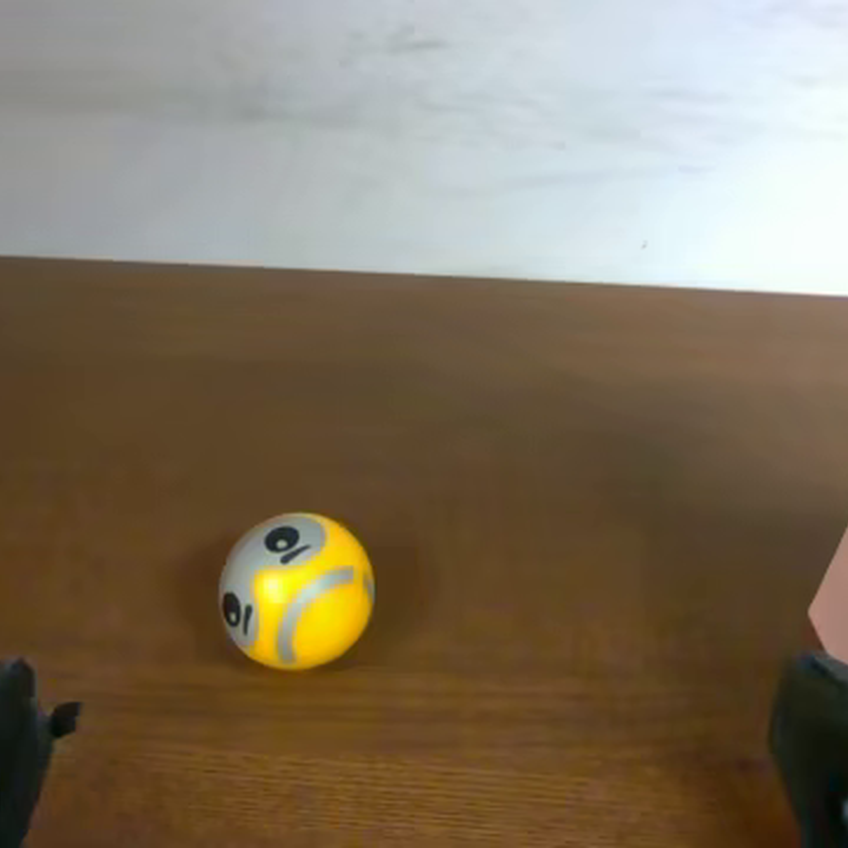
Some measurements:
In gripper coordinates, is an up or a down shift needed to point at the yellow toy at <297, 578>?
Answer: Move down.
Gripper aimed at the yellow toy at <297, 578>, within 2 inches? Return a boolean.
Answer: False
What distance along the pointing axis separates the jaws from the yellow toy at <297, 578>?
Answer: 0.15 meters along the approach axis.
